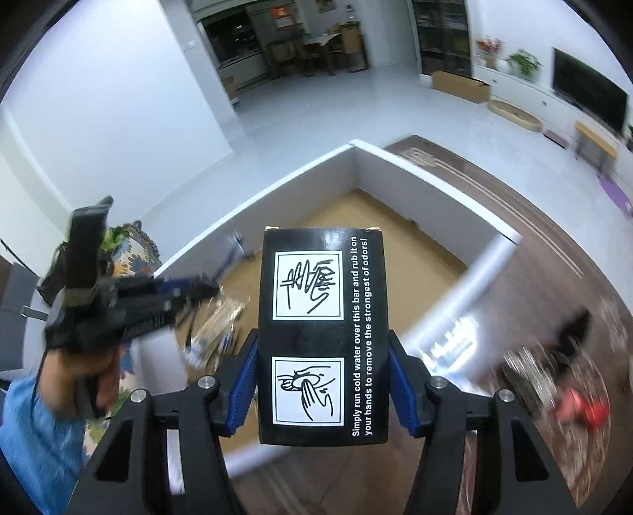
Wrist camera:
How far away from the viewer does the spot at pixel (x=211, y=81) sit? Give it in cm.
216.3 centimeters or so.

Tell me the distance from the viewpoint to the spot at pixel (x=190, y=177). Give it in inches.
Roughly 72.9 inches from the viewpoint.

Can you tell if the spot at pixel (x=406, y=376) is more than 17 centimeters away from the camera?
no

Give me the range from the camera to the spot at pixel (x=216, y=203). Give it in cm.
It's 157.1 centimeters away.

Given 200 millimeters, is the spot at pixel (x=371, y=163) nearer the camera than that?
no

